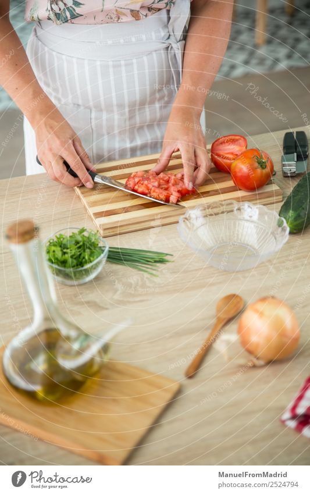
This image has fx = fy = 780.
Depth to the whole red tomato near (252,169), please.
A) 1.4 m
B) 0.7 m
A)
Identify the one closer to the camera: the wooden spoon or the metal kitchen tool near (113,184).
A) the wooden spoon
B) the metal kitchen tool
A)
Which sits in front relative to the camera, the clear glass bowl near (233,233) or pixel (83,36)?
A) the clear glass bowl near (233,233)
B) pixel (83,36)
A)
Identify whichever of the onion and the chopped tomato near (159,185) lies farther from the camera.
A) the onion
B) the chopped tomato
B)
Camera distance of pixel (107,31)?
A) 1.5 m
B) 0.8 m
A)
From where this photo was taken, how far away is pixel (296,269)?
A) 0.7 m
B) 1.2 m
B)
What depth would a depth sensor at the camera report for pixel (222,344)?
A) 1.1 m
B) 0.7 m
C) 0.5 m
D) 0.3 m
A)
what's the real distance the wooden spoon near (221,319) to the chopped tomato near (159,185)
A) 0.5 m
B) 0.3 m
B)
